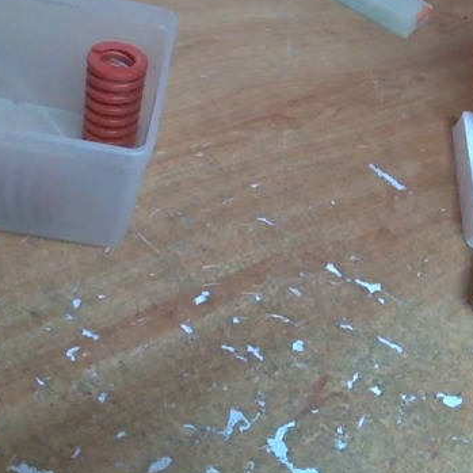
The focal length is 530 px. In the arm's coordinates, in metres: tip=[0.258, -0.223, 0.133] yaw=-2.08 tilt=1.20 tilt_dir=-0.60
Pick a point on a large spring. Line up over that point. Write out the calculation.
Large spring: pixel (115, 63)
Where the gripper would land: below the image
Gap right in the image ≈ -0.049 m
Gap up in the image ≈ 0.197 m
Image right, in the arm's axes = (cos(yaw), sin(yaw)) = (cos(-2.08), sin(-2.08)) = (-0.487, -0.873)
Image up, in the arm's axes = (-sin(yaw), cos(yaw)) = (0.873, -0.487)
Move = gap right × image right + gap up × image up = -0.049 × (-0.487, -0.873) + 0.197 × (0.873, -0.487) = (0.196, -0.053) m
New position = tip + move = (0.258, -0.223) + (0.196, -0.053) = (0.454, -0.276) m
Length of the move = √(0.196² + (-0.053)²) = 0.203 m
Lined up to begin with (within 0.02 m)? 0.203 ≥ 0.02, so no
